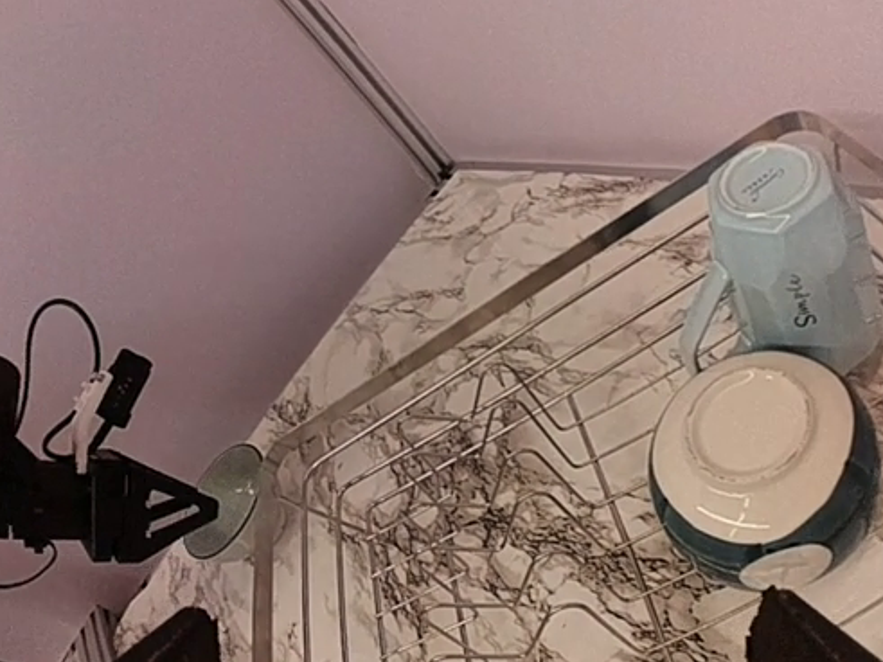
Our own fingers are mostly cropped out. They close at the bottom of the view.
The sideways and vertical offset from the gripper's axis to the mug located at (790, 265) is 5.3 inches to the right and 0.3 inches up.
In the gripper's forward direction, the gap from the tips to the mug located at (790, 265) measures 6.5 inches.
